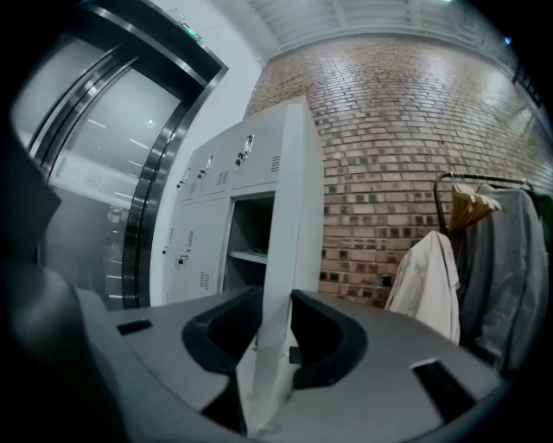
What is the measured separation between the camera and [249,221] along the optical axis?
0.60 m

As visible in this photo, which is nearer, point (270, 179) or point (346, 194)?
point (270, 179)

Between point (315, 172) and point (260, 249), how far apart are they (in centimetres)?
45.7

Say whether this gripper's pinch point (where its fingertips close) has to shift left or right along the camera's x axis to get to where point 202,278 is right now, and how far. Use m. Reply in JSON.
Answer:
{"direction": "left", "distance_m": 0.298}

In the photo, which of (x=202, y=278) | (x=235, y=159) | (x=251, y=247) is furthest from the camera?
(x=251, y=247)

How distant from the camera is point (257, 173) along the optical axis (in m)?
0.45

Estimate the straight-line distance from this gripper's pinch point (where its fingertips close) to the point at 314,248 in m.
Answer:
0.46

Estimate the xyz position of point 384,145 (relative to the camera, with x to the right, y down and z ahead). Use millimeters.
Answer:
(695, -471, 621)

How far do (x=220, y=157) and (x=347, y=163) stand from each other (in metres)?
0.75

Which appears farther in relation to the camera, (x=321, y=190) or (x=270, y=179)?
(x=321, y=190)

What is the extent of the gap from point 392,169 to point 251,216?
846 millimetres

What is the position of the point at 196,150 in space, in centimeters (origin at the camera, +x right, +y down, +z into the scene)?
(-60.9, -52.6, 84.0)

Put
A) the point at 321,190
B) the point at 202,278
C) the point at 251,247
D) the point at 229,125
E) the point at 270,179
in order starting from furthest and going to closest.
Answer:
the point at 229,125 > the point at 321,190 > the point at 251,247 > the point at 202,278 > the point at 270,179

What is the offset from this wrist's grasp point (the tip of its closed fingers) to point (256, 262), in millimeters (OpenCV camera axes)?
(-98, 173, 554)

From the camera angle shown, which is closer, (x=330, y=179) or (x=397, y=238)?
(x=397, y=238)

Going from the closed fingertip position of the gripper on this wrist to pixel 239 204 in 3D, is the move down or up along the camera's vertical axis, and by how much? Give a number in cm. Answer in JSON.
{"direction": "up", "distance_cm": 11.6}

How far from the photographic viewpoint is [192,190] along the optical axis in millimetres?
690

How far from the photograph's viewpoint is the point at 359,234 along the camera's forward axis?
2.021 feet

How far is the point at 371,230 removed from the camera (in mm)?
589

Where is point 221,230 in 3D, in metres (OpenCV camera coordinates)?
(-0.207, 0.042, 0.472)

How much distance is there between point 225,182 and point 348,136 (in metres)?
0.87

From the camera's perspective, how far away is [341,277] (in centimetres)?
61.2

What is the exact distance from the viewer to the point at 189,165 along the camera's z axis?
2.723 feet

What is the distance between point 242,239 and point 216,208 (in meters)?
0.17

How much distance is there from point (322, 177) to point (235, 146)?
0.52 m

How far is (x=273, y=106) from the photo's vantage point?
0.53 m

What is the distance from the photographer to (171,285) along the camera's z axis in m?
0.60
